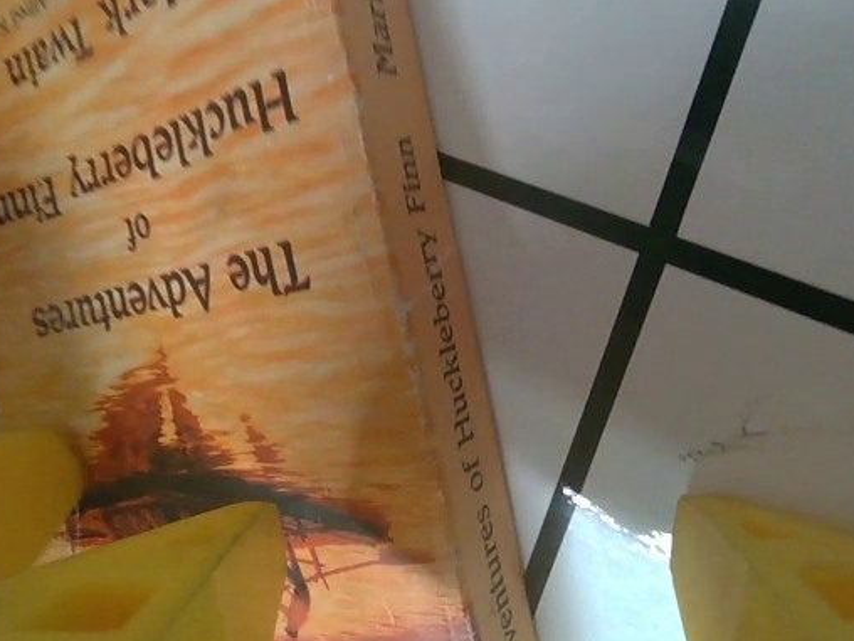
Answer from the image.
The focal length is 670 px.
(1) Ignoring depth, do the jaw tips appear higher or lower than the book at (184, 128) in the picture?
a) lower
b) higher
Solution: a)
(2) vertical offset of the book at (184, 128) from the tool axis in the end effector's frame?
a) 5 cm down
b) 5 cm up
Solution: b)
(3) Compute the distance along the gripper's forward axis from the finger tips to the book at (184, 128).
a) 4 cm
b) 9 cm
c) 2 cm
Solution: a)
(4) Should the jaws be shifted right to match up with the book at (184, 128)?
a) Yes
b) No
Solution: b)
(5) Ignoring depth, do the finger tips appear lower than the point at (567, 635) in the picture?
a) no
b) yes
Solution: a)
